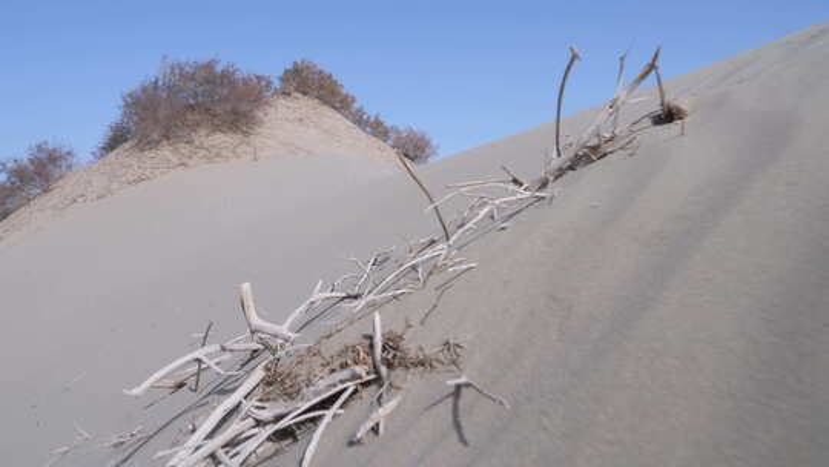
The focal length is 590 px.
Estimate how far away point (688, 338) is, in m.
1.622
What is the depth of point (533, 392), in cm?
166.8
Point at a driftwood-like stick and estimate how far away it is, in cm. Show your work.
Position in the image: (183, 361)
Endpoints: (125, 390), (258, 344)
Size in the image = sqrt((258 - 125)**2 + (390 - 344)**2) = 141 px
Physical size ~ 50.2 cm
Distance = focal length * physical size / size in the image = 590 * 50.2 / 141 = 210.1 cm
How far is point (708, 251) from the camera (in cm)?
190.8
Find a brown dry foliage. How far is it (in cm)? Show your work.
Position in the image: (349, 357)
Endpoints: (266, 377), (462, 346)
Size in the image = sqrt((462 - 266)**2 + (377 - 346)**2) = 198 px
Physical size ~ 69.7 cm
Distance = focal length * physical size / size in the image = 590 * 69.7 / 198 = 207.7 cm
